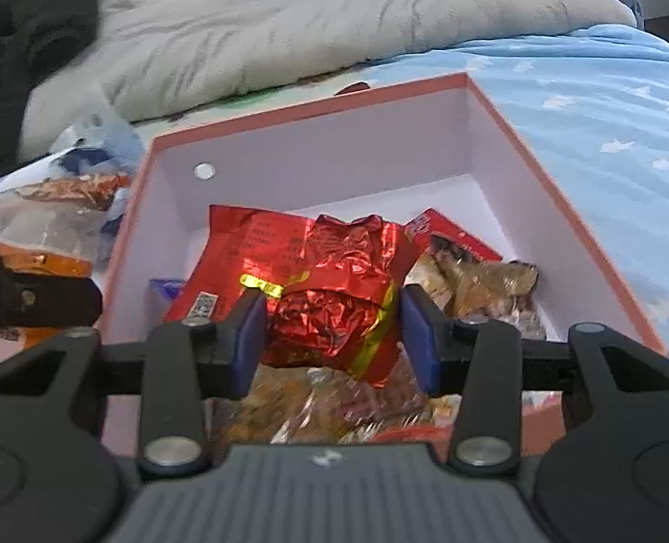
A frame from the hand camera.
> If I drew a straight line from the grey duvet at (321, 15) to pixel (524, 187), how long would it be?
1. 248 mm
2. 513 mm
2
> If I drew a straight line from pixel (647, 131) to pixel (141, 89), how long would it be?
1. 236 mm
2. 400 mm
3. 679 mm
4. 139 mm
3
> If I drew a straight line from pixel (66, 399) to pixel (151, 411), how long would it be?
14 mm
